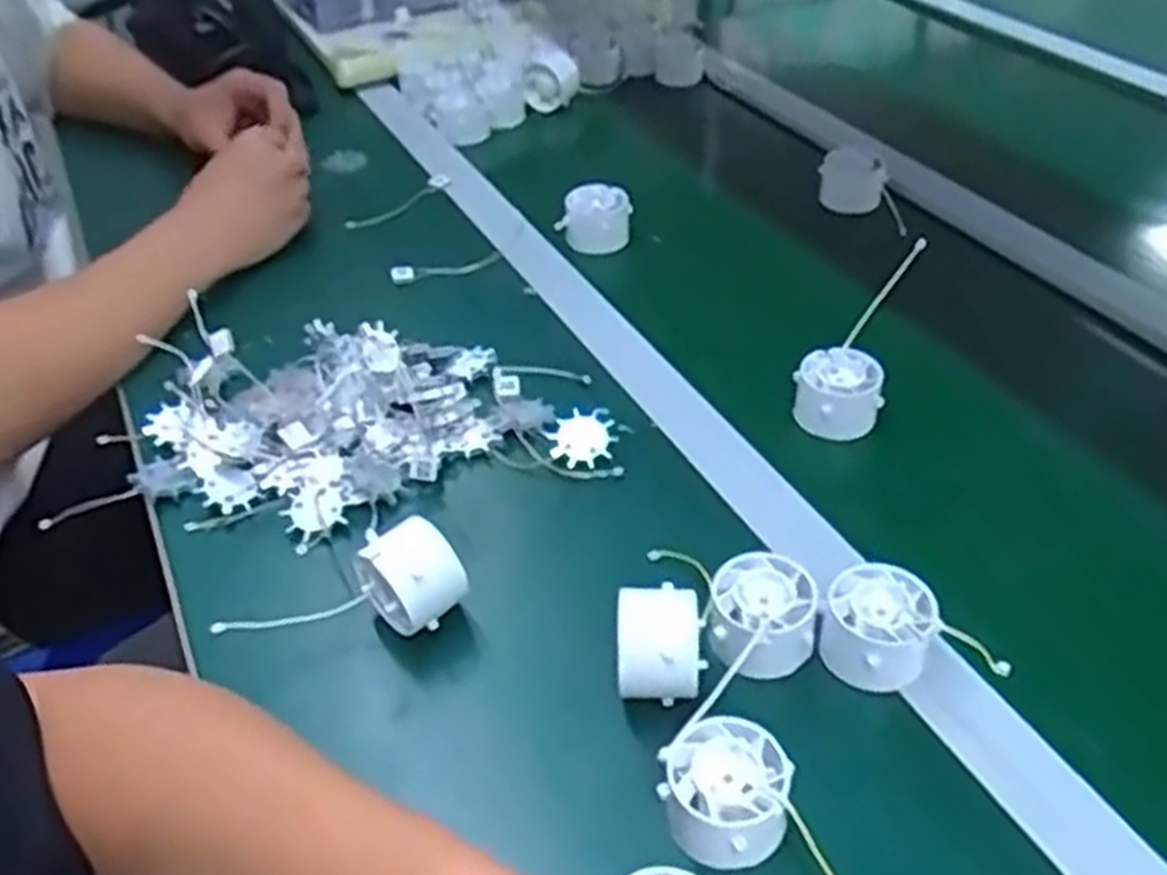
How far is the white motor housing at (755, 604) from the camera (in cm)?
49.2
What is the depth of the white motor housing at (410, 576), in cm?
51.2
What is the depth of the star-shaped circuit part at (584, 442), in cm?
61.5
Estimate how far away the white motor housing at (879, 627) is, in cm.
48.4
